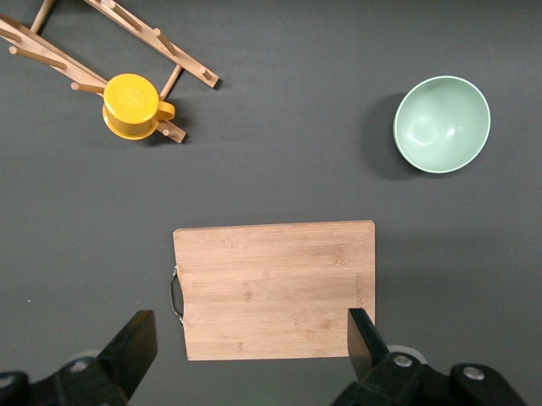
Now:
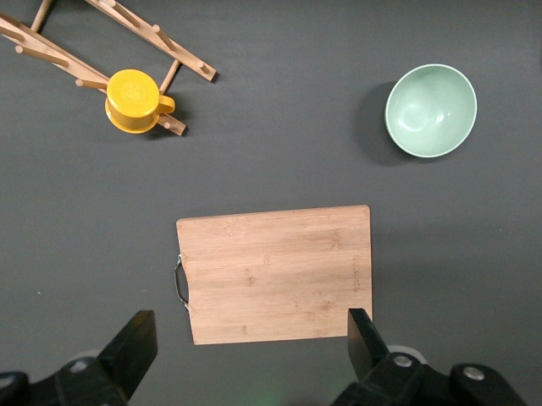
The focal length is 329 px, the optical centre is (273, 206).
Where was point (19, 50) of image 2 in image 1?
[13, 51]
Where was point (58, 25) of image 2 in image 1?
[58, 27]
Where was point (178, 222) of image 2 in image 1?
[175, 232]
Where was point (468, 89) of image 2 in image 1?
[482, 103]
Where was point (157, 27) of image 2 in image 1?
[157, 31]
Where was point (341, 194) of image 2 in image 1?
[346, 208]
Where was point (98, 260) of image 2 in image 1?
[91, 269]
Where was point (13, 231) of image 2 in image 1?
[4, 236]
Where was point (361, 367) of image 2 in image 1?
on the gripper
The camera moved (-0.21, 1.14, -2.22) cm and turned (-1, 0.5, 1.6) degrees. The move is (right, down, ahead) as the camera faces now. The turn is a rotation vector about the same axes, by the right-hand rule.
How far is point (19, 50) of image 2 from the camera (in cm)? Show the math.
Same point in image 1: (13, 51)
Lens distortion: small
Corrected for the turn = (13, 51) rotated by (1, -0.5, -1.6) degrees = (2, 50)
Parallax in x = 2 - 19 = -17 px
Pixels from centre = 2 - 273 = -271 px
Depth = (focal length * move right - pixels from centre * move ahead) / parallax = (329 * (-0.21) - (-271) * (-2.22)) / (-17) = (-69.09 - 601.62) / (-17) = -670.71 / (-17) = 39.5 cm
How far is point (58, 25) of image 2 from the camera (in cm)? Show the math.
Same point in image 1: (58, 27)
Lens distortion: small
Corrected for the turn = (58, 27) rotated by (1, -0.5, -1.6) degrees = (47, 25)
Parallax in x = 47 - 58 = -11 px
Pixels from centre = 47 - 273 = -226 px
Depth = (focal length * move right - pixels from centre * move ahead) / parallax = (329 * (-0.21) - (-226) * (-2.22)) / (-11) = (-69.09 - 501.72) / (-11) = -570.81 / (-11) = 51.9 cm
